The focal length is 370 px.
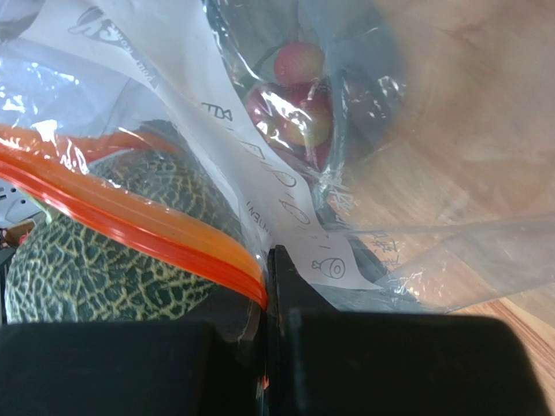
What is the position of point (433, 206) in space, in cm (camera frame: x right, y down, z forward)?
(10.8, -0.1, 26.1)

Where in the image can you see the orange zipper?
[102,204]

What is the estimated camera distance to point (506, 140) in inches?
7.94

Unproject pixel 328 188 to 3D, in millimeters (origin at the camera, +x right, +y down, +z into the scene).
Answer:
(40, -15, 300)

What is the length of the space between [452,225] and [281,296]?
201mm

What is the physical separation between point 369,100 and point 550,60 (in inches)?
4.46

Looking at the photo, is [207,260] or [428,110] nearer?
[207,260]

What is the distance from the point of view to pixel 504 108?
0.197 m

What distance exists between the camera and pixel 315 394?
31 mm

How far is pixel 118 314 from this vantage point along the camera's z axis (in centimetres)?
11.1

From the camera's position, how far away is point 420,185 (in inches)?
10.40

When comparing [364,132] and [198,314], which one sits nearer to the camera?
[198,314]

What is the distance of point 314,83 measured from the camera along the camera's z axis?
277 millimetres

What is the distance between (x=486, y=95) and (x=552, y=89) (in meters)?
0.033

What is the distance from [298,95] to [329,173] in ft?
0.211

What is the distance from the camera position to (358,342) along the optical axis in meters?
0.033

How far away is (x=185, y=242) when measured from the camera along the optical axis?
0.333 ft

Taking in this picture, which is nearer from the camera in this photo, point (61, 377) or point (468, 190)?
point (61, 377)
